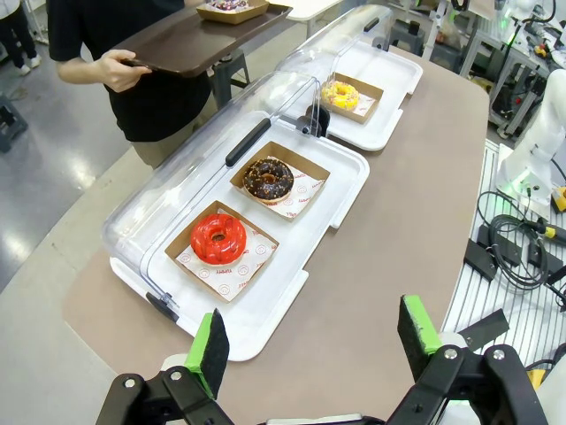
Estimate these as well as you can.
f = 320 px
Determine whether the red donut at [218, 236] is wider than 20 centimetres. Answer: no
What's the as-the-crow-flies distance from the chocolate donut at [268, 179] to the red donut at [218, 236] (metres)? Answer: 0.144 metres
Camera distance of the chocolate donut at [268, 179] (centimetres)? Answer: 58.4 centimetres
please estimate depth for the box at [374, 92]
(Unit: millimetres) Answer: 754 millimetres
